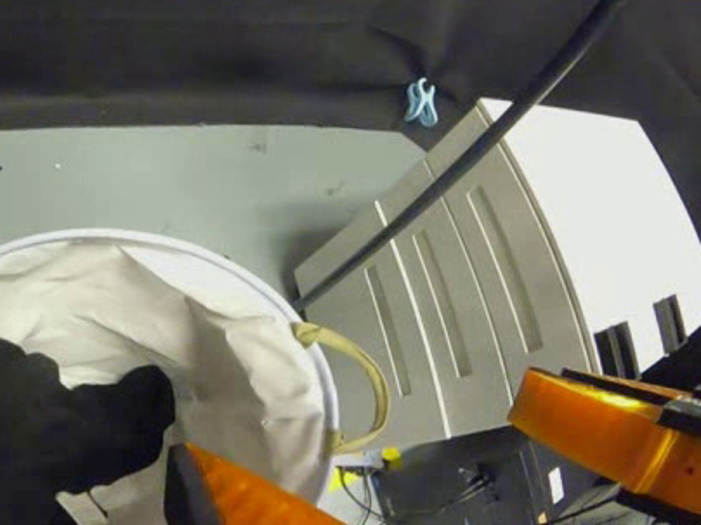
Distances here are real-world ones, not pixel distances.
Operator: Please give distance of the spot at (464, 215) from the spot at (210, 201).
Robot: 0.647 m
Operator: Please give distance of the spot at (131, 78) from the spot at (66, 4).
Robot: 0.228 m
Operator: Please give distance of the spot at (486, 49) from the spot at (436, 141).
Robot: 0.303 m
